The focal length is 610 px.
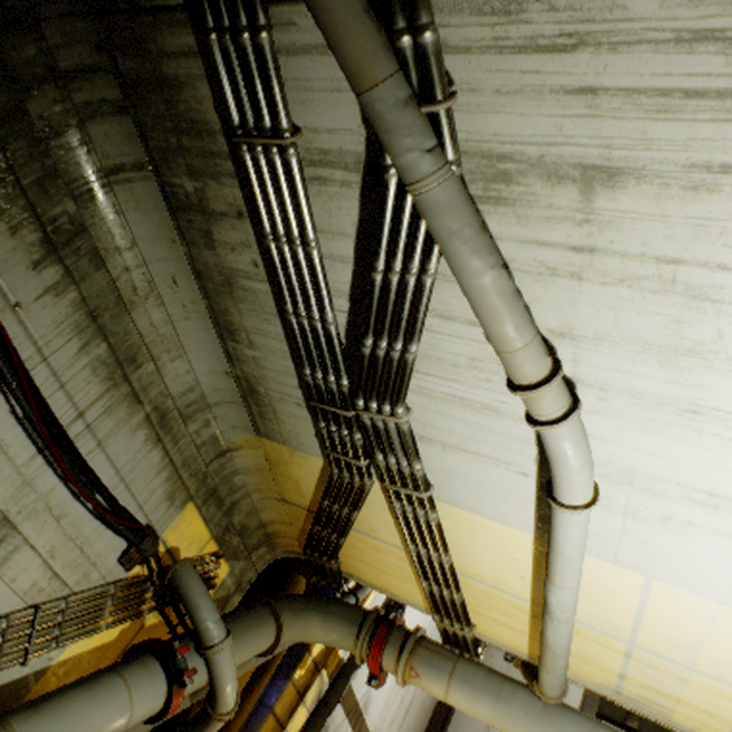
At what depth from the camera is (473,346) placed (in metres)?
3.79

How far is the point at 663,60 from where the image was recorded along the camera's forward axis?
2.33m

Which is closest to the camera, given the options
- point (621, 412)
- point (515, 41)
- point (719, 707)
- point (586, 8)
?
point (586, 8)

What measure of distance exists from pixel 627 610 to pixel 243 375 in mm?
3594

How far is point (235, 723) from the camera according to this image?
7.90m

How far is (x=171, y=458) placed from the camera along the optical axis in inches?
221

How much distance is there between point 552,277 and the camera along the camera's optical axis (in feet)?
10.5

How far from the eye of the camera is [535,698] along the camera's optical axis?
6.22 metres

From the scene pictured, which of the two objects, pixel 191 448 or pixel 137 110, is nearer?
pixel 137 110

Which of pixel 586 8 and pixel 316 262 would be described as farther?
pixel 316 262

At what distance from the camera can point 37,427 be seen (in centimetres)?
423

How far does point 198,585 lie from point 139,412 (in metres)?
1.71

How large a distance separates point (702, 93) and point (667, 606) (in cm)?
365

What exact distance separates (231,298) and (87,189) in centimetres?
126

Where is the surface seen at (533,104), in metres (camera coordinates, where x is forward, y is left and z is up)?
(2.66, -0.72, 1.13)

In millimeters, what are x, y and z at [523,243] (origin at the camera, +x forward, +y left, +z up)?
(3140, -794, 628)

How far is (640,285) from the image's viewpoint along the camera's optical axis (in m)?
2.99

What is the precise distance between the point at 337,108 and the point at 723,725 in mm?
5680

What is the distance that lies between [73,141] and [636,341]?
145 inches

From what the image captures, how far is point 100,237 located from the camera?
437 cm

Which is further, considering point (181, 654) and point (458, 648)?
point (458, 648)

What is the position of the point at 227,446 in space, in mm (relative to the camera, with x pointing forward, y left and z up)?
(6123, 1395, -801)

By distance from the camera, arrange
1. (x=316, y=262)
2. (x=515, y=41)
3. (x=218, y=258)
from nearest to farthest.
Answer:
(x=515, y=41) → (x=316, y=262) → (x=218, y=258)
